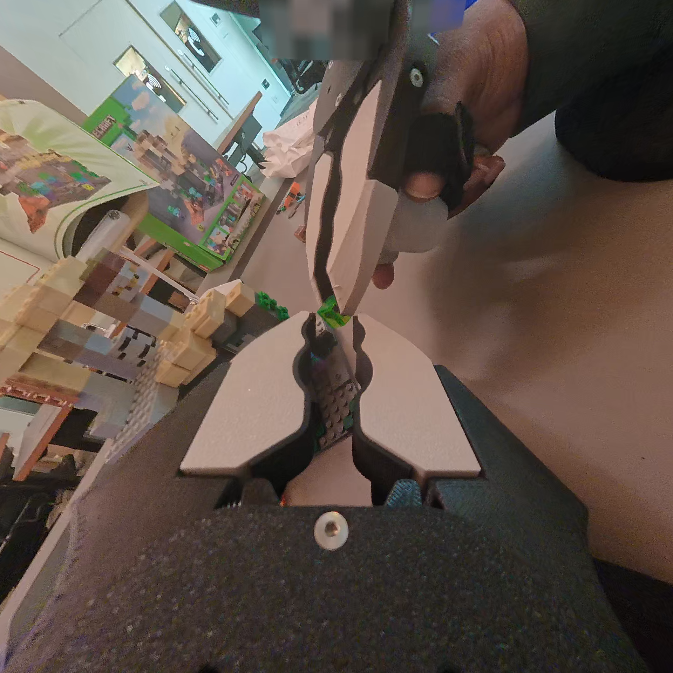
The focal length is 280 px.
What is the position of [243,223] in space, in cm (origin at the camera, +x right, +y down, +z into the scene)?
(-19.0, -22.9, 57.3)

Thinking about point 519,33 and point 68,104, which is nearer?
point 519,33

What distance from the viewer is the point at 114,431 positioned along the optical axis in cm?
17.5

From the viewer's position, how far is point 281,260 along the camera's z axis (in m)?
0.39

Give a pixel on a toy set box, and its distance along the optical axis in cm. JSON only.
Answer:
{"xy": [189, 182], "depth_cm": 51.0}

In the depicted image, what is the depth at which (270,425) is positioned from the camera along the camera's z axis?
7.2cm

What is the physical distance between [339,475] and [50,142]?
501 millimetres

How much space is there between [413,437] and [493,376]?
99 millimetres

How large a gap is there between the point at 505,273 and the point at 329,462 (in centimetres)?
16.2

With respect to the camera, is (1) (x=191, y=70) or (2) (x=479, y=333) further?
(1) (x=191, y=70)

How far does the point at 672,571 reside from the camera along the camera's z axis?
0.285 feet

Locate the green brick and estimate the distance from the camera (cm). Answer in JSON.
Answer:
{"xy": [332, 312], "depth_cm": 13.3}

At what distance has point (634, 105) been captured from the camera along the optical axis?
0.15 metres

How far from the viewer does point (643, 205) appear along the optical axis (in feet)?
0.46

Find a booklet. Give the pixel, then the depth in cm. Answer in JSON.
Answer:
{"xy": [54, 174], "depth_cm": 32.1}

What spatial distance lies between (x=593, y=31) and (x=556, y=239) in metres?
0.09

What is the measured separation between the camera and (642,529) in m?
0.09

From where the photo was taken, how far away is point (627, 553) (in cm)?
9.4

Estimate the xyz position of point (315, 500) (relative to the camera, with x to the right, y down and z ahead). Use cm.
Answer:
(-1.3, 10.4, 17.9)

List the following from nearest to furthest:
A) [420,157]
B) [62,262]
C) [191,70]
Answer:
[420,157] < [62,262] < [191,70]
